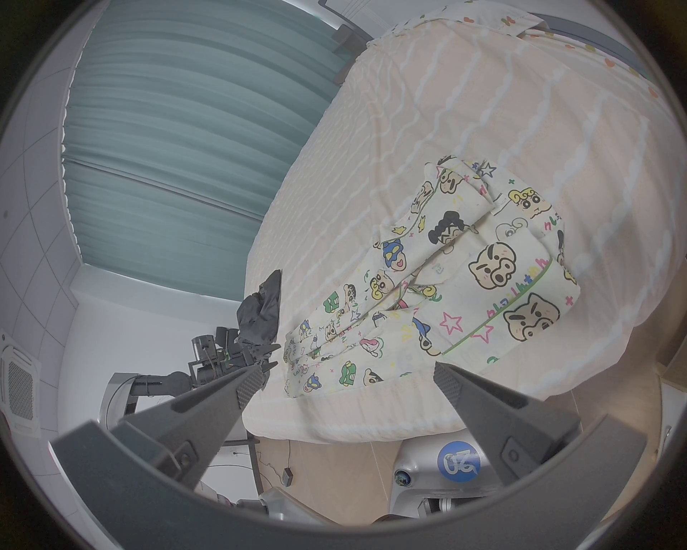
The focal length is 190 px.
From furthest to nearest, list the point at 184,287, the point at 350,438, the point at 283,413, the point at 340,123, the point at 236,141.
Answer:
the point at 184,287, the point at 236,141, the point at 340,123, the point at 283,413, the point at 350,438

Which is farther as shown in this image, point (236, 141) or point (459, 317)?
point (236, 141)

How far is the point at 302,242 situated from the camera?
0.619m

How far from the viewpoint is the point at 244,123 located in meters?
1.065

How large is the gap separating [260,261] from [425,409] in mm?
1169

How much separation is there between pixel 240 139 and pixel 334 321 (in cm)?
162.8

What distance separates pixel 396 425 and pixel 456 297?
208 mm

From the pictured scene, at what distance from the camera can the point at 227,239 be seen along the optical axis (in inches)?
72.66

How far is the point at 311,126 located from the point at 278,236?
1049 millimetres

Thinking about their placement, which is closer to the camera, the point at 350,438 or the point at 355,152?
the point at 350,438

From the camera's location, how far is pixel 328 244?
0.471 meters

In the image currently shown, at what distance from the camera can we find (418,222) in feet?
0.786

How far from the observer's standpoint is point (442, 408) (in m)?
0.181

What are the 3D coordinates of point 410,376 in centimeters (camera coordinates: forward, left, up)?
(22.1, -9.0, -13.6)

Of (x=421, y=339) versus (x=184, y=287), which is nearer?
(x=421, y=339)

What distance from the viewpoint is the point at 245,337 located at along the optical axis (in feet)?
2.166

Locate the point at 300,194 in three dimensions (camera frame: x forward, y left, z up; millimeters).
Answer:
(804, 199, 374)

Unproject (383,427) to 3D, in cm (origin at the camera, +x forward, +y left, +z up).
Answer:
(23.7, -6.3, -23.9)

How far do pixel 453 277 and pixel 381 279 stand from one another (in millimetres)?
109

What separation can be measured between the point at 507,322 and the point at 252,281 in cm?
133.4

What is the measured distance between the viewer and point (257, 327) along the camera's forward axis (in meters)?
0.641

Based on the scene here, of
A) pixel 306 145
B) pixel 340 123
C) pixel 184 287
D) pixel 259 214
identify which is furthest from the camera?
pixel 184 287

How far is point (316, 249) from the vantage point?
51.8 cm
